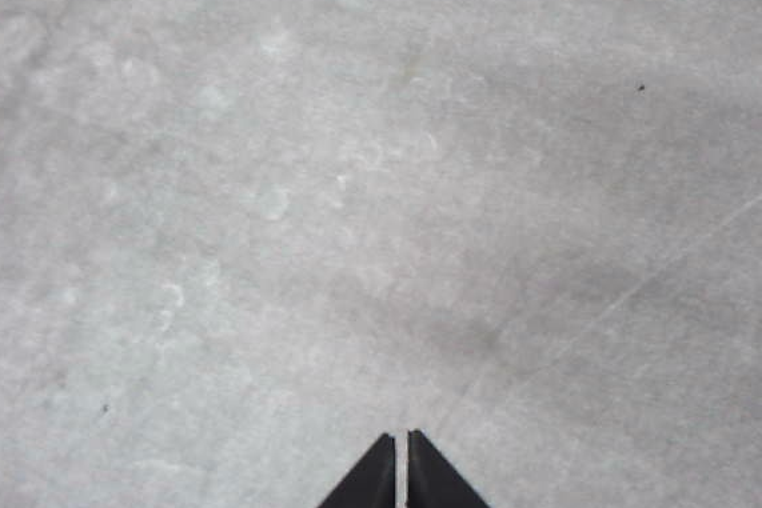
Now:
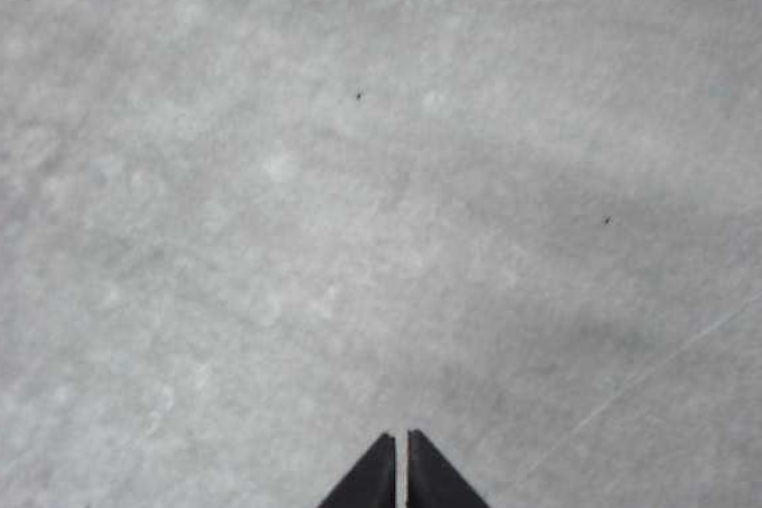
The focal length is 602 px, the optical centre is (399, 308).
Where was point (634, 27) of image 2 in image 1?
out of view
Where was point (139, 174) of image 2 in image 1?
[130, 62]
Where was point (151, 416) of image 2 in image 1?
[162, 315]
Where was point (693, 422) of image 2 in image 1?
[731, 301]
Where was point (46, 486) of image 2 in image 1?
[61, 386]
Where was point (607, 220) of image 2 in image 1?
[641, 88]
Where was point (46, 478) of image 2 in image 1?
[61, 379]
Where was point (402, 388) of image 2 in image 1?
[419, 278]
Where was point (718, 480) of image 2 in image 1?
[756, 360]
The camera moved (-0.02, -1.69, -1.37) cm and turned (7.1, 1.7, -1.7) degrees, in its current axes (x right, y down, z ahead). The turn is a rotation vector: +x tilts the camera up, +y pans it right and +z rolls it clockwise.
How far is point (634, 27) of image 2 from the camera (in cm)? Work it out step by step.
In image 1: out of view, so can't triangulate
Depth by eye ~ 31.6 cm
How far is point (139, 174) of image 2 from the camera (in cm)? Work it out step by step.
In image 1: (130, 62)
Lens distortion: small
Corrected for the turn = (130, 62) rotated by (-7.1, -1.7, 1.7) degrees = (126, 135)
Disparity in y = 135 - 174 = -39 px
Pixels from centre = 135 - 308 = -173 px
Depth = (focal length * move down - pixels from centre * move ahead) / disparity = (602 * (-1.69) - (-173) * (-1.37)) / (-39) = (-1017.38 - 237.01) / (-39) = -1254.39 / (-39) = 32.2 cm
